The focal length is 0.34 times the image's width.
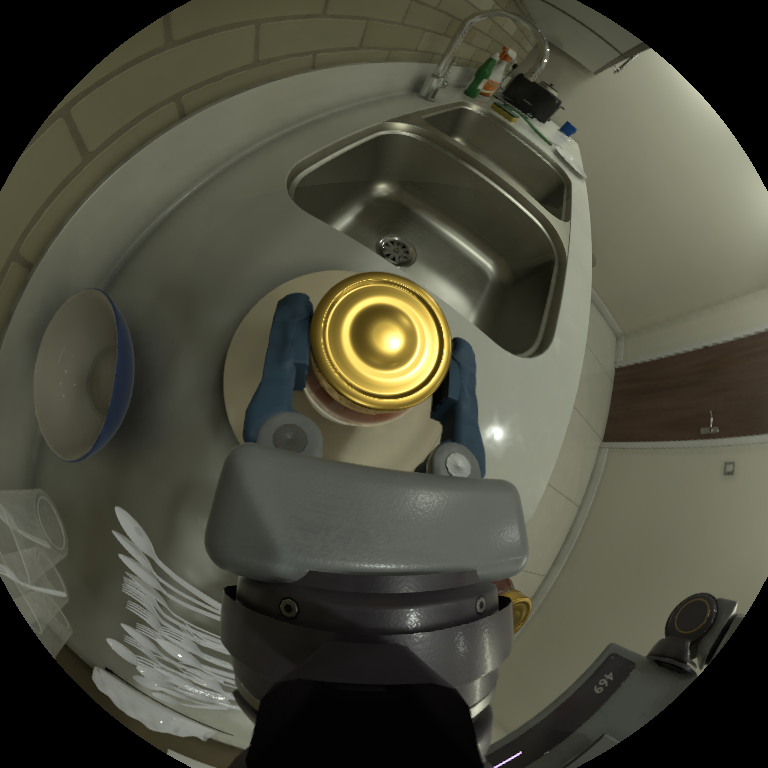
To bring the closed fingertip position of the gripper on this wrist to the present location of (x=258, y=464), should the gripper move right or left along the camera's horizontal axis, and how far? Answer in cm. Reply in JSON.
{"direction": "left", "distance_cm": 2.1}

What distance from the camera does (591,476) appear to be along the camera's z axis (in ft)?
4.994

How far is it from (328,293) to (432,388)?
0.182 feet

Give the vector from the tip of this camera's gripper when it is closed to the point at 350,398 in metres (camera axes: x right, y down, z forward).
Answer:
(-0.009, 0.029, -0.028)

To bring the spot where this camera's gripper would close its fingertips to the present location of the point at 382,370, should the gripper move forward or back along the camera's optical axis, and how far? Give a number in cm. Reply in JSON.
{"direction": "back", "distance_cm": 2.2}

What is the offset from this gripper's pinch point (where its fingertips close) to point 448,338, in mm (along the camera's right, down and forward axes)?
(30, 5, -14)

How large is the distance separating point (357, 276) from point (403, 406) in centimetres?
5.6

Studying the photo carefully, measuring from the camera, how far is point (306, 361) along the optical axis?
8.4 centimetres

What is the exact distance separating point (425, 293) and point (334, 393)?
57mm

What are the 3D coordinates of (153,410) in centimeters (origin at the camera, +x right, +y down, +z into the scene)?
(-21.5, 2.5, 17.3)

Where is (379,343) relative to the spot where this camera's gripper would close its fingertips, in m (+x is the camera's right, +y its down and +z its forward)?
(0.001, 0.008, -0.022)

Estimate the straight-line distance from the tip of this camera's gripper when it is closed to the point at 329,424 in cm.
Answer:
11.7

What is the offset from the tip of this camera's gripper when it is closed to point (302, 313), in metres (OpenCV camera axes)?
(-0.030, -0.004, -0.024)

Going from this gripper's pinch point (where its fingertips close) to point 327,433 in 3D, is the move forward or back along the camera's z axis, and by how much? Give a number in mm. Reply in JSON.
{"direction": "forward", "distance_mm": 90}

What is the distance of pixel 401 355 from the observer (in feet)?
0.331

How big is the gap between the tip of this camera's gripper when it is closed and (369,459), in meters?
0.128

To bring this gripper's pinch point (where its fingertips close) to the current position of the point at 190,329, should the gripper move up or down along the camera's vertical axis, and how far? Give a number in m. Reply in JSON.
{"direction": "up", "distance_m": 0.027}

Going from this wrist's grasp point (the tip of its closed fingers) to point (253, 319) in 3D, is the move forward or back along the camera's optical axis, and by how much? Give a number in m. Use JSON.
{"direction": "forward", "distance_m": 0.074}

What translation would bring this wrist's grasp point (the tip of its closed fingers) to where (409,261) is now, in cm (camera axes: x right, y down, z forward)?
(5.5, -22.5, 36.4)

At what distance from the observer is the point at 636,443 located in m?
1.261
